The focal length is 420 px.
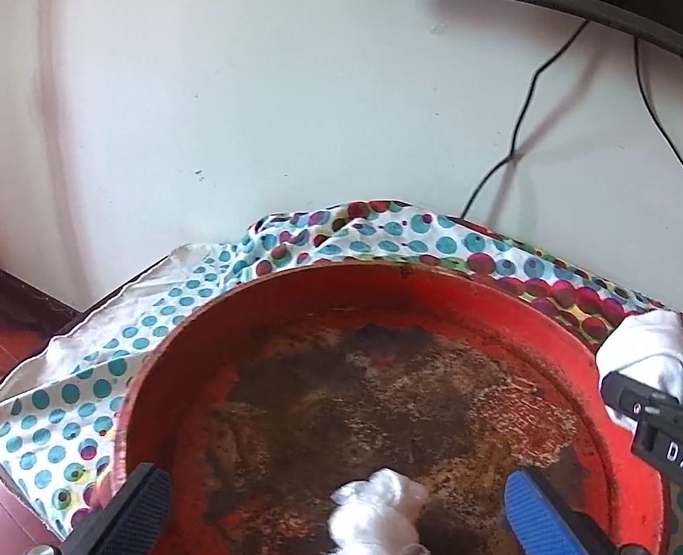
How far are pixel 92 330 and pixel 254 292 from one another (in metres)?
0.364

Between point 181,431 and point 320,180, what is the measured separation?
44.2 cm

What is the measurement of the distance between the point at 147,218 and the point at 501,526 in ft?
2.682

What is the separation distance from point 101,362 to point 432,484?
1.405 feet

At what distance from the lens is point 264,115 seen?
1.923ft

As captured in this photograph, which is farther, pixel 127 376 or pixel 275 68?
pixel 275 68

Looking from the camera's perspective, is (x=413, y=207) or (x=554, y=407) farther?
(x=413, y=207)

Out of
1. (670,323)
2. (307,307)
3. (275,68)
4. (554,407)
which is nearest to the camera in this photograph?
(670,323)

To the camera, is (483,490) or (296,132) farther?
(296,132)

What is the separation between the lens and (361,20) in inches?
18.32

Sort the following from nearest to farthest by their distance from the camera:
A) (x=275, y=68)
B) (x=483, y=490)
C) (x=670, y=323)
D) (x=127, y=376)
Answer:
(x=670, y=323), (x=483, y=490), (x=127, y=376), (x=275, y=68)

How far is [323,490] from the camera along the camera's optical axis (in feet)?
0.670

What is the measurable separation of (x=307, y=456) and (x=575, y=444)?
184 mm

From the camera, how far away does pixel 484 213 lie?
516mm

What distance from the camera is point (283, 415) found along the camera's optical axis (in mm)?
248

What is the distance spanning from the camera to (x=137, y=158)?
731mm

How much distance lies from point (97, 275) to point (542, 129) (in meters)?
1.044

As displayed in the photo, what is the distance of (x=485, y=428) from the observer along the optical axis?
25.1cm

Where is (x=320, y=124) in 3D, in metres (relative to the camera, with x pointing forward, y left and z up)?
(0.556, 0.029, 0.215)

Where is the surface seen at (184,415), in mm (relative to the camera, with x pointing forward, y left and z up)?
(237, 98, -83)

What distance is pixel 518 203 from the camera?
19.31 inches

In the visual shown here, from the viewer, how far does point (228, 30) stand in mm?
539

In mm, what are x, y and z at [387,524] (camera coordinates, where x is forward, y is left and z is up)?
(156, -20, -104)
